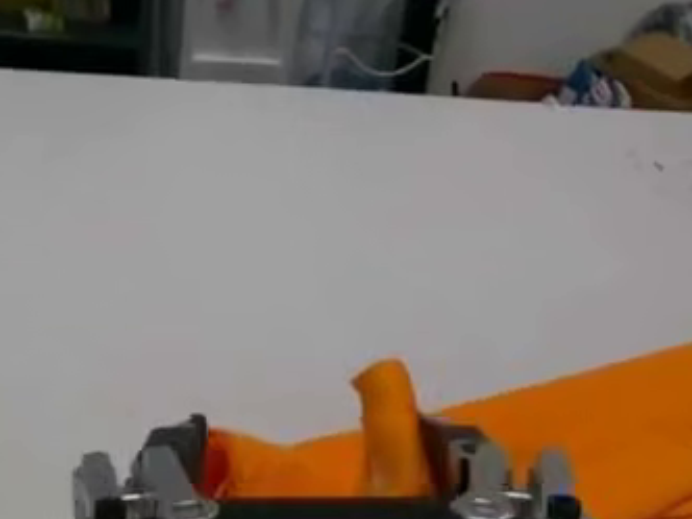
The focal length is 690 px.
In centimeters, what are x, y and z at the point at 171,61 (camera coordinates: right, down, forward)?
(-43.7, -49.4, 168.1)

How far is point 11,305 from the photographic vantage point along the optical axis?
1.120ft

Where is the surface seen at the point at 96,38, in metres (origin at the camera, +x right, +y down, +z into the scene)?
(-0.613, -0.542, 1.633)

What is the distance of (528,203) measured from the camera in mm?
570

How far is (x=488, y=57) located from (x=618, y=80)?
431 millimetres

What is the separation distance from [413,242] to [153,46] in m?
1.44

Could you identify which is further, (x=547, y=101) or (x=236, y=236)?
(x=547, y=101)

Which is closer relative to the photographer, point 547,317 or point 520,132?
point 547,317

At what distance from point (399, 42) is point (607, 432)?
186.7cm

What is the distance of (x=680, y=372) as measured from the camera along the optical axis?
39.3 cm

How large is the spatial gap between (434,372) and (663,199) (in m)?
0.37

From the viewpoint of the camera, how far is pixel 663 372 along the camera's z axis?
389mm

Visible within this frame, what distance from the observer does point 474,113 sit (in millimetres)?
719

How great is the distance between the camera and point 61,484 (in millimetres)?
266

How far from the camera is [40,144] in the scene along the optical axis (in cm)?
48.0

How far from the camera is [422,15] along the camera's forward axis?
199.6cm

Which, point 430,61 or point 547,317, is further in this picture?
point 430,61

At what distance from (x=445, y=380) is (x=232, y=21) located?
1.47 meters

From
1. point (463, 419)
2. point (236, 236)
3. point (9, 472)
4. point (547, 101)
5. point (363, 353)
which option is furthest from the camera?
point (547, 101)

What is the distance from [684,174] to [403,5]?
1.55m

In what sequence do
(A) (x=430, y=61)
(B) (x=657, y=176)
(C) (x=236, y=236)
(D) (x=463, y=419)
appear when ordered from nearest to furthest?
(D) (x=463, y=419), (C) (x=236, y=236), (B) (x=657, y=176), (A) (x=430, y=61)

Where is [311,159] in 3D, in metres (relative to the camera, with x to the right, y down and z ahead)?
(-0.029, -0.080, 0.551)

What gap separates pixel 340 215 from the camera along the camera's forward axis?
49.0cm
